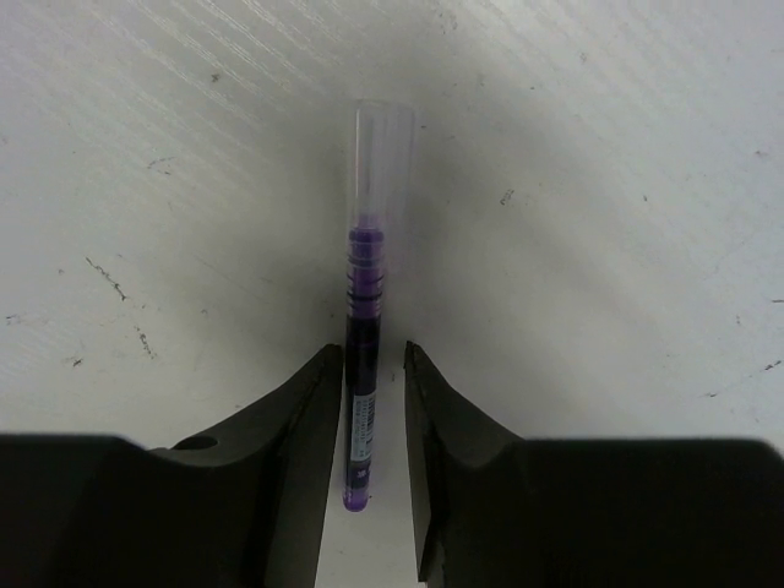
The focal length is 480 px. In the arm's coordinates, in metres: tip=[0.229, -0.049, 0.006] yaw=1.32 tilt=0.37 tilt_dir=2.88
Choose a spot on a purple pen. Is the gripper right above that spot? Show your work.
Purple pen: pixel (364, 308)
Spot straight below the gripper: (372, 354)
Offset right in the image ≈ -0.002 m
Offset up in the image ≈ 0.021 m
Image right, in the arm's axes = (cos(yaw), sin(yaw)) = (cos(1.32), sin(1.32)) = (0.248, 0.969)
Image up, in the arm's axes = (-sin(yaw), cos(yaw)) = (-0.969, 0.248)
Move = offset right × image right + offset up × image up = -0.002 × (0.248, 0.969) + 0.021 × (-0.969, 0.248) = (-0.021, 0.003) m
Goal = tip + move = (0.229, -0.049) + (-0.021, 0.003) = (0.208, -0.046) m
Length of the move = √((-0.021)² + 0.003²) = 0.021 m
Lined up (within 0.02 m)? 0.021 ≥ 0.02, so no
